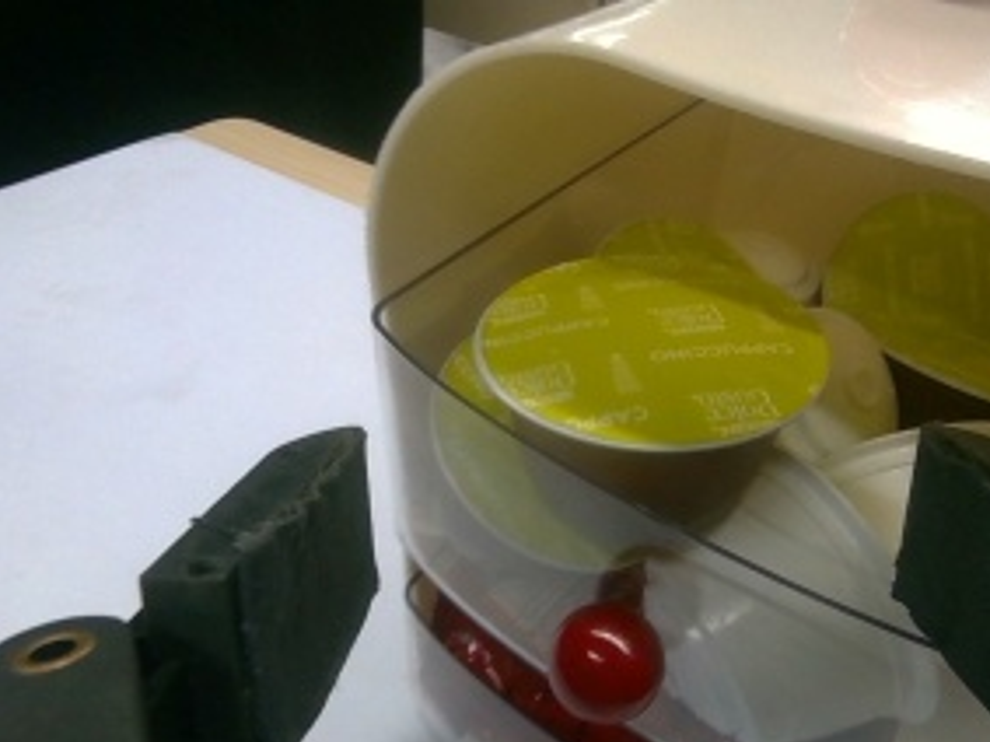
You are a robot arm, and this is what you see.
Operator: Looking at the small red ball handle, how wide is it, in centimetres?
Robot: 1.6 centimetres
Operator: Quick one: depth of the small red ball handle, in centimetres?
Robot: 10.7 centimetres
Operator: What's the straight distance from the top drawer at x=736, y=586 over to the small red ball handle at x=606, y=663, in centimetres?
Robot: 2.1 centimetres
